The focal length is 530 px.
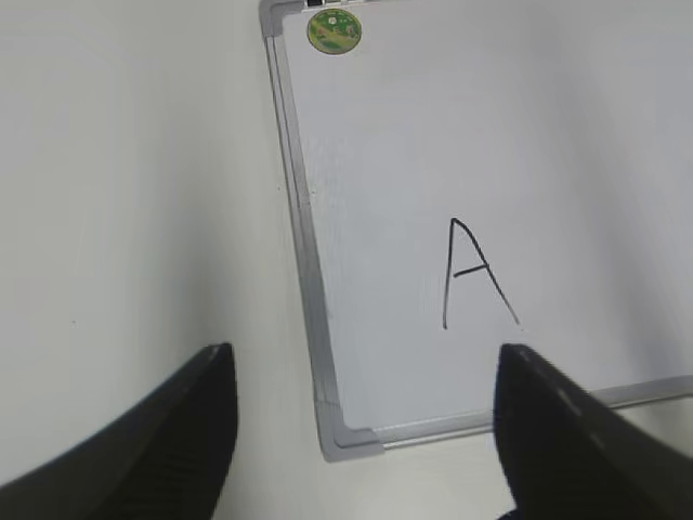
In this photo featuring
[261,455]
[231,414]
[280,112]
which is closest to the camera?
[231,414]

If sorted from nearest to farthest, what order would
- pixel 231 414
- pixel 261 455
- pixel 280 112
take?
pixel 231 414 → pixel 261 455 → pixel 280 112

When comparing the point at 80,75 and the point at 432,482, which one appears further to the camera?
the point at 80,75

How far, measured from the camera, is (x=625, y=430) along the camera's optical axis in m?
0.082

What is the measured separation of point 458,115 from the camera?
1.679 ft

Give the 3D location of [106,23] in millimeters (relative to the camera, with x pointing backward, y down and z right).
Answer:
(-529, -215, -236)

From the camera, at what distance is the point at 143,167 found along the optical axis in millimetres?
483

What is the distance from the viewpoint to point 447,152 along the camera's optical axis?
0.499 m

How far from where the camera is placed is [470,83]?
1.716 ft

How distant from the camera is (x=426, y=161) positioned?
0.495m

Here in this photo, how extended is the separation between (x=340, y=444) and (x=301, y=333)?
9.2 centimetres

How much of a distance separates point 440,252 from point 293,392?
0.172 meters

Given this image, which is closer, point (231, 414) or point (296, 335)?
point (231, 414)

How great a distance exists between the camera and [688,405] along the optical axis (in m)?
0.438

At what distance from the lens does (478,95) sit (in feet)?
1.705

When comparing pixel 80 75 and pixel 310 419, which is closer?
pixel 310 419

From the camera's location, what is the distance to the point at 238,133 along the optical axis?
49.9 centimetres

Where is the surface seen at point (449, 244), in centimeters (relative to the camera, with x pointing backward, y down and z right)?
(-47.1, 0.2, 9.1)

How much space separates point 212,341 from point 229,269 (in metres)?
0.062

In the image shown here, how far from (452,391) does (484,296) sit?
85 mm

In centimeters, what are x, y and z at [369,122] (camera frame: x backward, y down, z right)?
(-50.5, -11.3, 2.2)

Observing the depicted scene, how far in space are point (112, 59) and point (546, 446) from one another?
0.541 m

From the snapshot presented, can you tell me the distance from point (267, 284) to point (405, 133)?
0.191m
